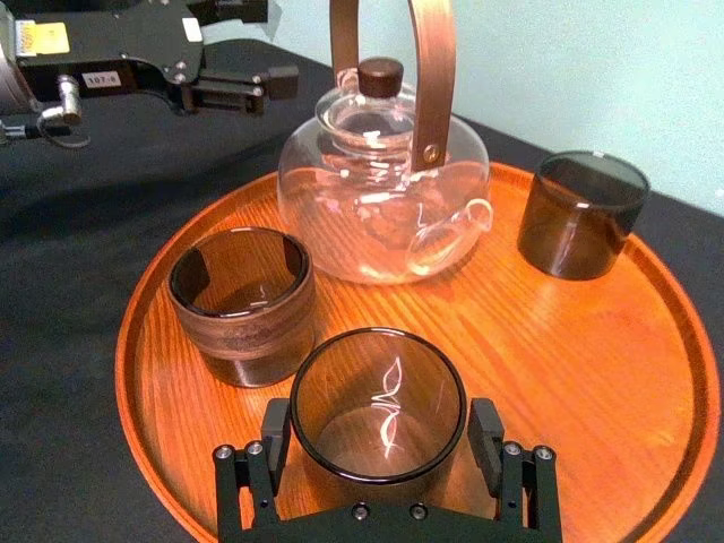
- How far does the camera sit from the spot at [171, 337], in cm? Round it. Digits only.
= 26
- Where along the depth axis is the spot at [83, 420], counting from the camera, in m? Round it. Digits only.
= 0.23
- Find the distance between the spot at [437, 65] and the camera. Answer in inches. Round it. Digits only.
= 8
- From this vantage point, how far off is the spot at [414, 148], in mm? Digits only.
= 226
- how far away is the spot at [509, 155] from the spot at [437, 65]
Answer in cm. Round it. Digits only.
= 25
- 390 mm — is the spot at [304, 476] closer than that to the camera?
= yes
